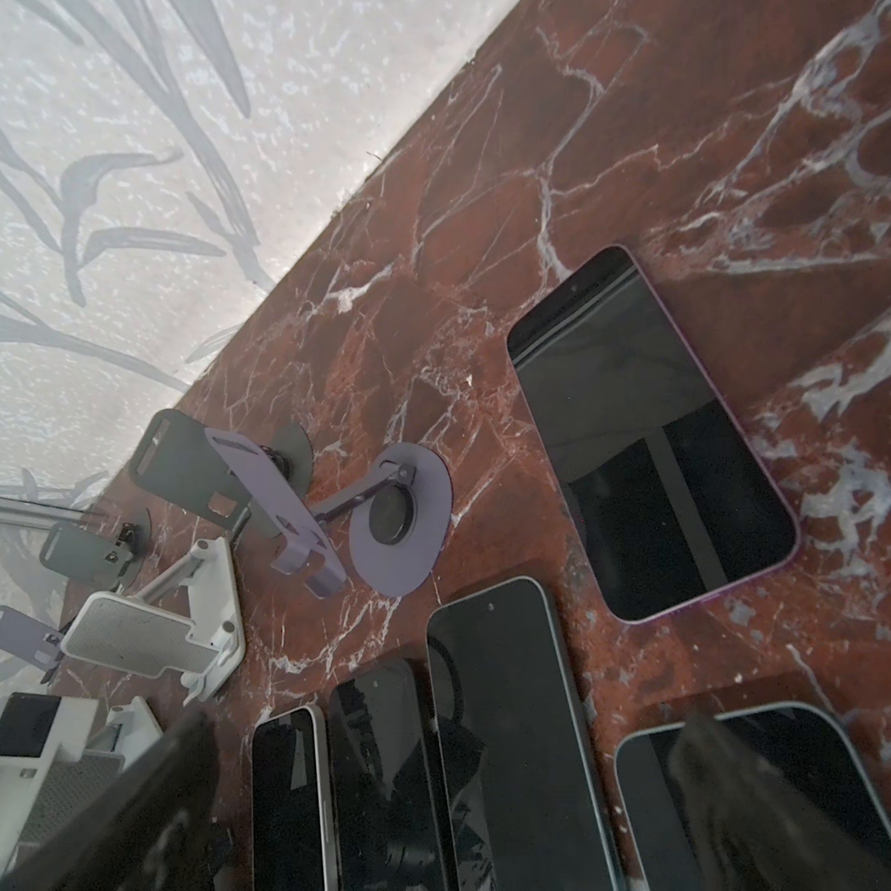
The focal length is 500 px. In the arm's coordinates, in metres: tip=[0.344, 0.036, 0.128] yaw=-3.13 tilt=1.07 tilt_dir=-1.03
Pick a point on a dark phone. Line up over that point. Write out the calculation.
Dark phone: pixel (392, 824)
Spot straight below the gripper: (678, 711)
Error right in the image ≈ -0.139 m
Error up in the image ≈ -0.051 m
Image right, in the arm's axes = (cos(yaw), sin(yaw)) = (cos(-3.13), sin(-3.13)) = (-1.000, -0.012)
Image up, in the arm's axes = (-sin(yaw), cos(yaw)) = (0.012, -1.000)
Move = error right × image right + error up × image up = -0.139 × (-1.000, -0.012) + (-0.051) × (0.012, -1.000) = (0.138, 0.053) m
Goal = tip + move = (0.344, 0.036) + (0.138, 0.053) = (0.482, 0.089) m
Length of the move = √(0.138² + 0.053²) = 0.148 m
Lined up to begin with (within 0.02 m)? 0.148 ≥ 0.02, so no
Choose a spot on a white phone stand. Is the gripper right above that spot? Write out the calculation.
White phone stand: pixel (125, 635)
Spot straight below the gripper: (678, 711)
Error right in the image ≈ -0.335 m
Error up in the image ≈ 0.031 m
Image right, in the arm's axes = (cos(yaw), sin(yaw)) = (cos(-3.13), sin(-3.13)) = (-1.000, -0.012)
Image up, in the arm's axes = (-sin(yaw), cos(yaw)) = (0.012, -1.000)
Move = error right × image right + error up × image up = -0.335 × (-1.000, -0.012) + 0.031 × (0.012, -1.000) = (0.335, -0.027) m
Goal = tip + move = (0.344, 0.036) + (0.335, -0.027) = (0.679, 0.009) m
Length of the move = √(0.335² + (-0.027)²) = 0.336 m
Lined up (within 0.02 m)? 0.336 ≥ 0.02, so no
